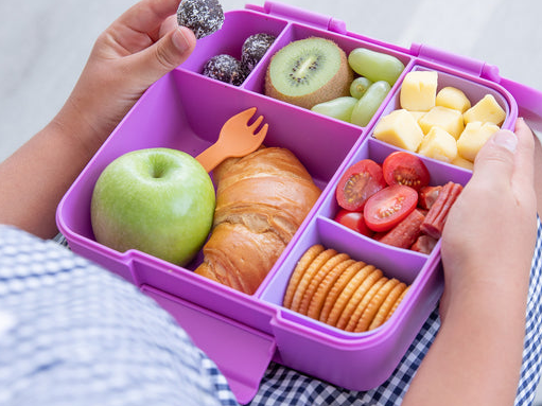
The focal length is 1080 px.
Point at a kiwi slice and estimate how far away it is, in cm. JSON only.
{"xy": [309, 72], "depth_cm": 65.5}
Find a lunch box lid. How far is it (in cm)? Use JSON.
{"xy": [520, 92], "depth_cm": 64.0}
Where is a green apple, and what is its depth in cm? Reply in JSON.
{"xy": [154, 205], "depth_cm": 58.2}
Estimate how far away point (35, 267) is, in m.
0.463
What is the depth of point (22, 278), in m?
0.456
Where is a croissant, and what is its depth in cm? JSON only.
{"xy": [256, 215], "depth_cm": 59.6}
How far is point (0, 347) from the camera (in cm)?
42.2
